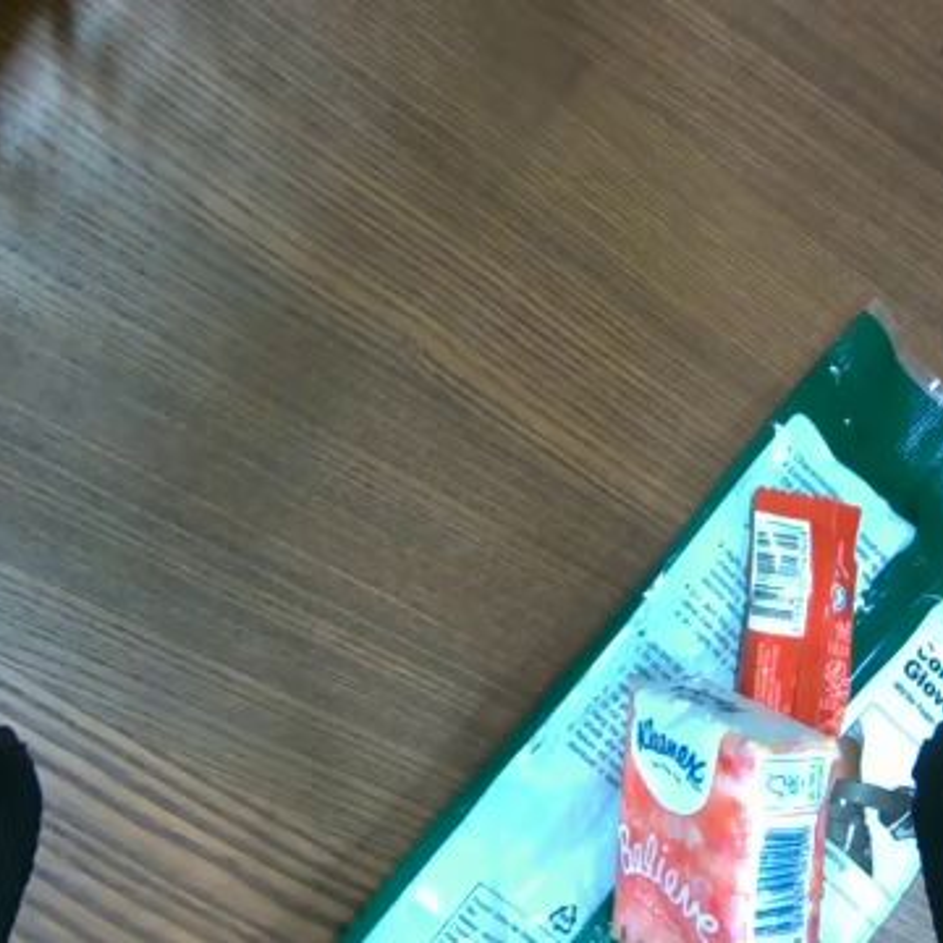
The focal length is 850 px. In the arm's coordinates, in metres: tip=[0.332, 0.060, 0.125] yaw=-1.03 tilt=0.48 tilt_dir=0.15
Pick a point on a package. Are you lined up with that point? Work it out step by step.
Package: pixel (726, 760)
Where the gripper would land: (377, 591)
Error right in the image ≈ 0.073 m
Error up in the image ≈ -0.030 m
Image right, in the arm's axes = (cos(yaw), sin(yaw)) = (cos(-1.03), sin(-1.03)) = (0.515, -0.857)
Image up, in the arm's axes = (-sin(yaw), cos(yaw)) = (0.857, 0.515)
Move = error right × image right + error up × image up = 0.073 × (0.515, -0.857) + (-0.030) × (0.857, 0.515) = (0.012, -0.078) m
New position = tip + move = (0.332, 0.060) + (0.012, -0.078) = (0.344, -0.018) m
Distance to move = √(0.012² + (-0.078)²) = 0.079 m
Lined up (within 0.02 m)? 0.079 ≥ 0.02, so no
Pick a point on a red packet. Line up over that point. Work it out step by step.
Red packet: pixel (802, 564)
Where the gripper would land: (377, 591)
Error right in the image ≈ 0.113 m
Error up in the image ≈ 0.009 m
Image right, in the arm's axes = (cos(yaw), sin(yaw)) = (cos(-1.03), sin(-1.03)) = (0.515, -0.857)
Image up, in the arm's axes = (-sin(yaw), cos(yaw)) = (0.857, 0.515)
Move = error right × image right + error up × image up = 0.113 × (0.515, -0.857) + 0.009 × (0.857, 0.515) = (0.066, -0.092) m
New position = tip + move = (0.332, 0.060) + (0.066, -0.092) = (0.398, -0.032) m
Distance to move = √(0.066² + (-0.092)²) = 0.113 m
Lined up to begin with (within 0.02 m)? 0.113 ≥ 0.02, so no
